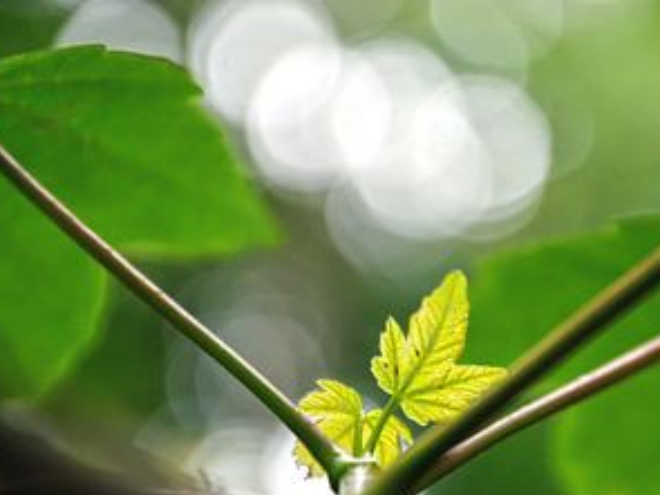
depth of the bright green leaf sprout
1. 2.4 centimetres 2. 10.2 centimetres 3. 21.1 centimetres 4. 4.9 centimetres
3
I need the actual distance from the blurred green leaf at [121, 148] to the leaf stem at [139, 283], not the on-screen one.
1. 2.8 centimetres 2. 5.7 centimetres
2
Which one is more distant from the lens: the blurred green leaf at [121, 148] or the leaf stem at [139, 283]?
1. the leaf stem 2. the blurred green leaf
2
